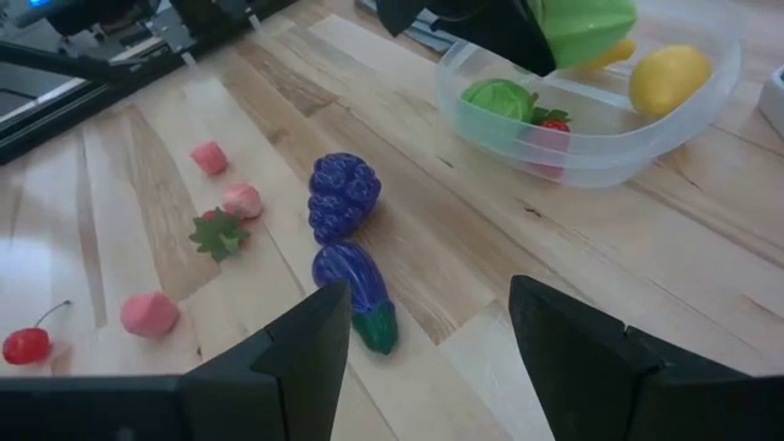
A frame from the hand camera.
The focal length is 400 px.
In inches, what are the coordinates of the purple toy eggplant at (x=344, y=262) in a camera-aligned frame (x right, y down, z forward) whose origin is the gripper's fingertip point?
(-1.5, 0.2, 4.9)
